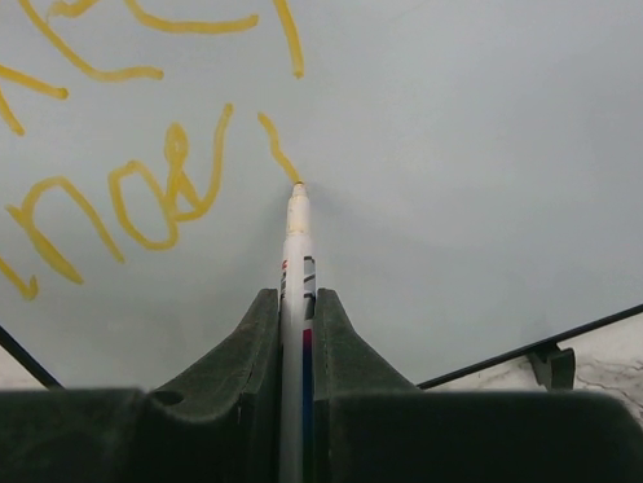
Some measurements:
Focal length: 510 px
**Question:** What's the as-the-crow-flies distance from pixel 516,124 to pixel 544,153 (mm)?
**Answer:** around 19 millimeters

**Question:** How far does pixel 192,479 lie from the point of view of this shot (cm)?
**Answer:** around 4.7 centimeters

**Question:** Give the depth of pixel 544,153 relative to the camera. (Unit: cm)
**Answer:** around 19.8 centimeters

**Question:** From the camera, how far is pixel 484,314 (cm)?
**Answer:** around 24.6 centimeters

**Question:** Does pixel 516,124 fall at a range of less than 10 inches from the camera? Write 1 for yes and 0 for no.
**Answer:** 1

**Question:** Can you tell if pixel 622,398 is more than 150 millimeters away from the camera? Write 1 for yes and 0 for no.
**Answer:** 1

